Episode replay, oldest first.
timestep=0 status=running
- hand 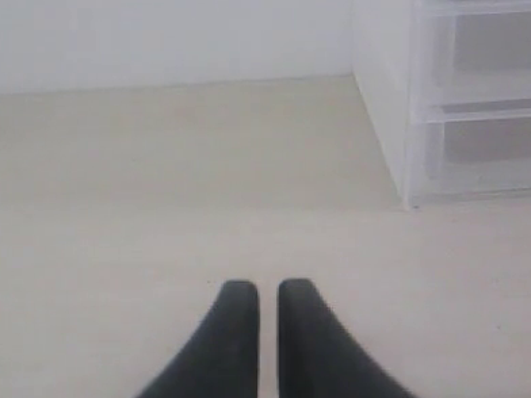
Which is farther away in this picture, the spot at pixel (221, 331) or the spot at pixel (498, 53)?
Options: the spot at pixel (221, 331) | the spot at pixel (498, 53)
the spot at pixel (498, 53)

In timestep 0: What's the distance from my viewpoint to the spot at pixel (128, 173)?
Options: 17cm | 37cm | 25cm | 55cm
55cm

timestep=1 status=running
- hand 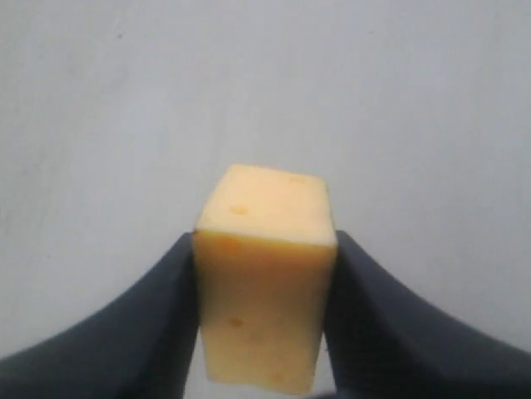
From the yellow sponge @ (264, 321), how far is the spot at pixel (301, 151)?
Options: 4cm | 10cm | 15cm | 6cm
15cm

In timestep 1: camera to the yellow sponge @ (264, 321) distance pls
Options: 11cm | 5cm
11cm

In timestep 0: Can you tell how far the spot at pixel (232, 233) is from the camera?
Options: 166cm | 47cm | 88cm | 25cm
47cm

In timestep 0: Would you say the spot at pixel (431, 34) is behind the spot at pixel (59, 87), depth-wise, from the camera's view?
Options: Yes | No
No

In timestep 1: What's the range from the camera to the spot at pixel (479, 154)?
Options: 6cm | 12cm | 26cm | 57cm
26cm

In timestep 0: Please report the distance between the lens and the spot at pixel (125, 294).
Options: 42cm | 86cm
42cm

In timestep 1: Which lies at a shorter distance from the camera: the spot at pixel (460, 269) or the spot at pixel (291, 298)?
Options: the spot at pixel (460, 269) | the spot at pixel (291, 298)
the spot at pixel (291, 298)

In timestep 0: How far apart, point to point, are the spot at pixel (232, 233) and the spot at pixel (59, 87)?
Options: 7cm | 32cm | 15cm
32cm

